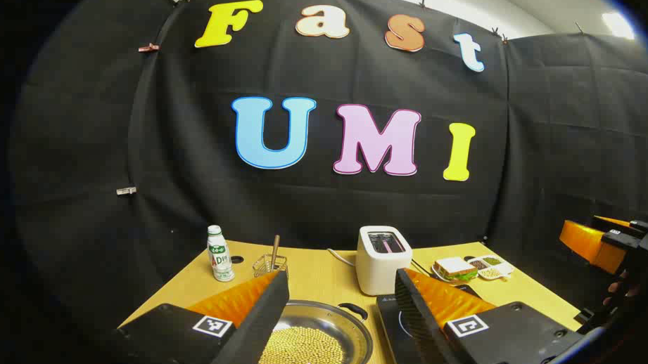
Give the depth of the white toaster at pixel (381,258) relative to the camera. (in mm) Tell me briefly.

It's roughly 519 mm from the lens.

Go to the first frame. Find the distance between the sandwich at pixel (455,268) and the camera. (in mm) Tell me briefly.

Approximately 566 mm.

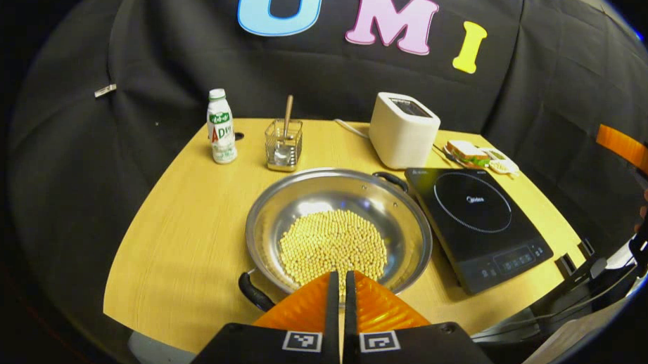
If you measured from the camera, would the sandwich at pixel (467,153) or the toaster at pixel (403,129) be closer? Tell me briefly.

The toaster is in front.

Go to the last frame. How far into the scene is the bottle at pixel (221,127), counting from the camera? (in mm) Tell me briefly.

The depth is 474 mm.

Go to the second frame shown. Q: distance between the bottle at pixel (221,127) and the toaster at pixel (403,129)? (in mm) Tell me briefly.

~423 mm

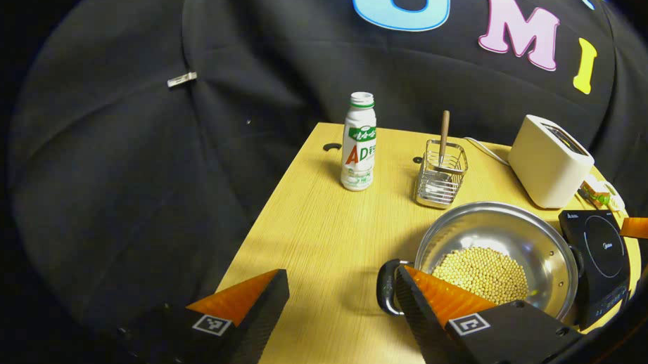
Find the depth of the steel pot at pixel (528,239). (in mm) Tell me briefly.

Around 252 mm.

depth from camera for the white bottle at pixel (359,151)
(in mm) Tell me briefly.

It's roughly 366 mm from the lens.

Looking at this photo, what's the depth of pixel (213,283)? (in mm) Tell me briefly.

Roughly 664 mm.

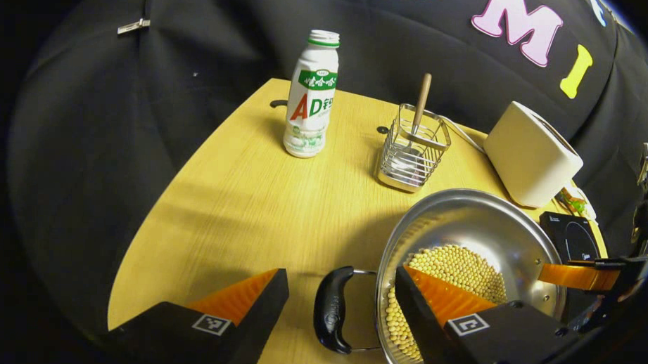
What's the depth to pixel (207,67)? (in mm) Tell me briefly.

About 495 mm from the camera.

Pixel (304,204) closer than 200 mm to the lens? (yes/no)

No

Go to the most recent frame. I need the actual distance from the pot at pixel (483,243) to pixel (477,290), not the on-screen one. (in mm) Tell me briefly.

78 mm or so.

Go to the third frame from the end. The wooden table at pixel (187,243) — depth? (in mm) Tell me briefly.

I'd estimate 334 mm.

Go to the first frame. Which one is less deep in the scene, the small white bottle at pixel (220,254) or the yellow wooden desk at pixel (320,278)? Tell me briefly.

Going with the small white bottle.

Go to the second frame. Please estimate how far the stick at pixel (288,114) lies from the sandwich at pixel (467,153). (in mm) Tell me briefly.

Somewhere around 530 mm.

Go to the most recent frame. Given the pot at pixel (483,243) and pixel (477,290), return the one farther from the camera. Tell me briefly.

The pot at pixel (483,243) is the more distant one.

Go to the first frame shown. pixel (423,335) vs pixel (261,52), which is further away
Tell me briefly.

Looks like pixel (261,52).

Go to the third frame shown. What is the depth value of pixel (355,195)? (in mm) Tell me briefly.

I'd estimate 421 mm.

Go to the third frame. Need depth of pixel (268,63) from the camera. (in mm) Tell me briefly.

It's about 585 mm away.

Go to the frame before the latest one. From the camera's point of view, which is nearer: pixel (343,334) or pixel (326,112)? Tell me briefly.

The closer one is pixel (343,334).

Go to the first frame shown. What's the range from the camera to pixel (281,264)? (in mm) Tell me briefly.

Roughly 647 mm from the viewpoint.

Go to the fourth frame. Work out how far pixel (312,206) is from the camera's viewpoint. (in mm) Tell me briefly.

It's about 276 mm away.

